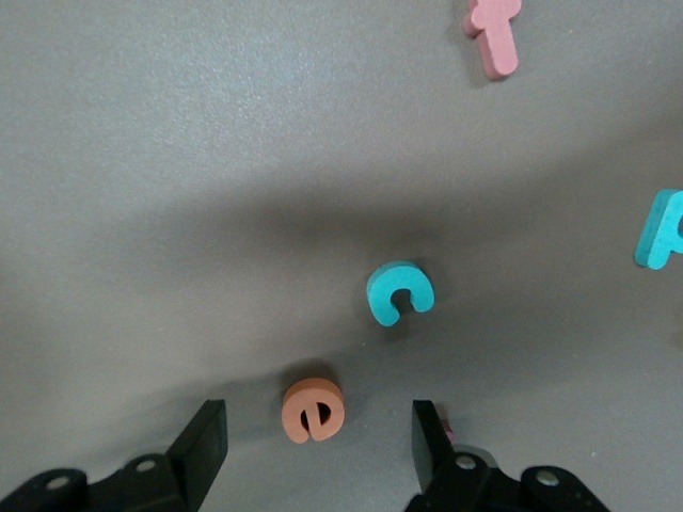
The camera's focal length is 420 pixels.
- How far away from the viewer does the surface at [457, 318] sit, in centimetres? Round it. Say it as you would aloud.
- seventeen centimetres
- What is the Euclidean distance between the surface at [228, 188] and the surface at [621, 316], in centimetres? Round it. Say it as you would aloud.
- seventeen centimetres
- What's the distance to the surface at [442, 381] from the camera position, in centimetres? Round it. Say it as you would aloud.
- seventeen centimetres
